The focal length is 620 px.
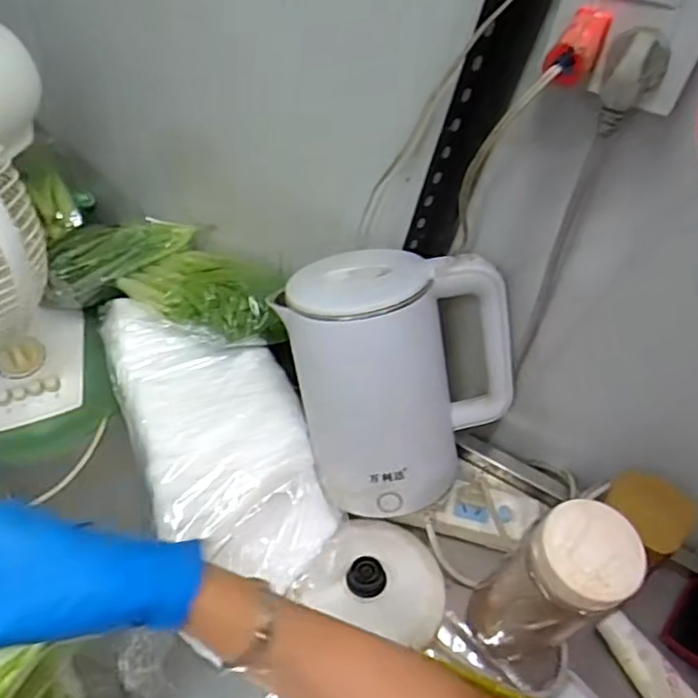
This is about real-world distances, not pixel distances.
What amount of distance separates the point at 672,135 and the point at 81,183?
776 millimetres

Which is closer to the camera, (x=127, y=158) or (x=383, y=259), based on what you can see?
(x=383, y=259)

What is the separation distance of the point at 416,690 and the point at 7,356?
1.779ft

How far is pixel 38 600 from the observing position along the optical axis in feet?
0.906

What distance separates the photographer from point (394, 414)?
1.842 ft

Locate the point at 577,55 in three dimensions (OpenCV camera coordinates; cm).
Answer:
(12.8, -16.4, 34.7)

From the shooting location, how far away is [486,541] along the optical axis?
62.2cm

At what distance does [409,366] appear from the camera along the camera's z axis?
0.555 meters

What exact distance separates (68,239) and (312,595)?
467 millimetres

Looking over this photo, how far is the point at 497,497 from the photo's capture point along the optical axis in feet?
2.111

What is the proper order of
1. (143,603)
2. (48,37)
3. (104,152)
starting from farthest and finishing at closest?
(104,152), (48,37), (143,603)

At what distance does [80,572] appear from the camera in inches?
11.21

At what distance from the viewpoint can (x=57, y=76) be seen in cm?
76.7

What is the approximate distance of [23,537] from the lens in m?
0.286

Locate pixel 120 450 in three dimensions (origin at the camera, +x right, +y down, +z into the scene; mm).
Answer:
(-255, 113, 692)

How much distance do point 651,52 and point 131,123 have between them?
59.6 cm

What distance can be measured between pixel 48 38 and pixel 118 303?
33.7cm

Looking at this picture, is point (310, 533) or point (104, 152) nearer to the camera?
point (310, 533)

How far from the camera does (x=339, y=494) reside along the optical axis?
0.598 metres

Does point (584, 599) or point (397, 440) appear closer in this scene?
point (584, 599)

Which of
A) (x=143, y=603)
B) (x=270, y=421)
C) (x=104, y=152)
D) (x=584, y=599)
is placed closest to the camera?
(x=143, y=603)

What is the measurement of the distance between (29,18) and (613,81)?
2.264 feet

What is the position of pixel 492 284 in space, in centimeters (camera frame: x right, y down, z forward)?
(12.8, -5.8, 55.2)
